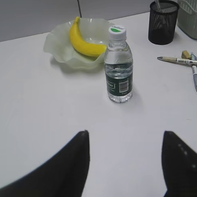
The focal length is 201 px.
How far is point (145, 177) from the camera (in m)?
0.339
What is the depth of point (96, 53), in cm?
53.2
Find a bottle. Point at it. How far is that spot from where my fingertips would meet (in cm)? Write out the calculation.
Where the fingertips would meet: at (125, 150), depth: about 12.0 cm
Bottle: at (118, 70), depth: about 38.4 cm
Ahead = object depth - fingertip depth = 38.4 - 12.0 = 26.4 cm
Right of the fingertips: about -0.6 cm
Down from the fingertips: about -7.6 cm
Total distance = sqrt(ahead^2 + right^2 + down^2) = sqrt(26.4^2 + (-0.6)^2 + (-7.6)^2) = 27.5 cm
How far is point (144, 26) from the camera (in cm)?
68.1
